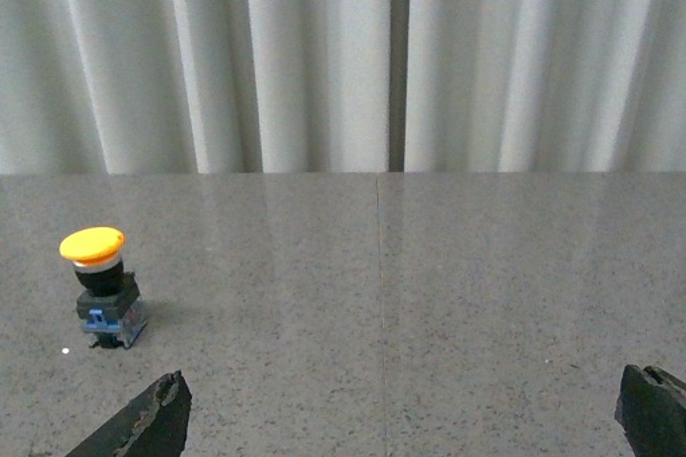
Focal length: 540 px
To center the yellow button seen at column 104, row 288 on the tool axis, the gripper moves 16 cm left and 11 cm down.
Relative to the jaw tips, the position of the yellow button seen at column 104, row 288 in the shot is higher.
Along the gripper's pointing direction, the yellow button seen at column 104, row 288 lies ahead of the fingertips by 21 cm.
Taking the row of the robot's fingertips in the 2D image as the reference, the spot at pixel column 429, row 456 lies below it.
